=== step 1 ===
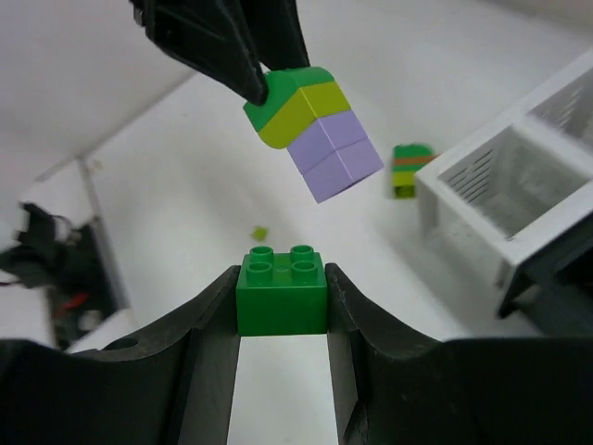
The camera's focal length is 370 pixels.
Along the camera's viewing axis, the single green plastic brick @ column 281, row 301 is 0.12 metres out.
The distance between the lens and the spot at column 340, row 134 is 0.20 metres.
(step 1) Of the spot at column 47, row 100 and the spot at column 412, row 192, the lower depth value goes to the spot at column 412, row 192.
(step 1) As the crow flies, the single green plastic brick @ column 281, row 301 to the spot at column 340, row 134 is 0.11 metres.
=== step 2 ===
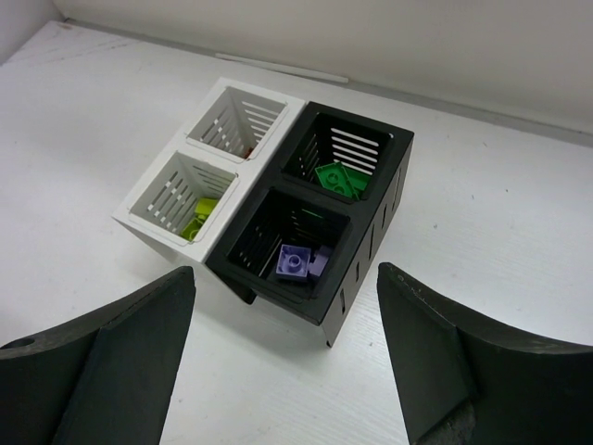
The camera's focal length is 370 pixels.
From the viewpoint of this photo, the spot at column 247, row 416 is 0.36 metres away.
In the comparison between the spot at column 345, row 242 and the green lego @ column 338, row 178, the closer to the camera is the spot at column 345, row 242.
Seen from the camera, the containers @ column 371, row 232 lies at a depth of 0.31 metres.
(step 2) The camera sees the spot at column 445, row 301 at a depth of 0.10 metres.
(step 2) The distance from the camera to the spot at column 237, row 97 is 0.39 metres.
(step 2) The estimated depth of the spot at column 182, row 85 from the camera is 0.59 metres.
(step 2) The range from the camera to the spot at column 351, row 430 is 0.34 metres.
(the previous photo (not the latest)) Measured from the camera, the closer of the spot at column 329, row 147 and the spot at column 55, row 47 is the spot at column 329, row 147.
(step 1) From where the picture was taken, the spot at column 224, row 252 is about 0.50 metres away.
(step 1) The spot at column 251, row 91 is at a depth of 0.21 metres.
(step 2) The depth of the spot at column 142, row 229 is 0.32 metres.
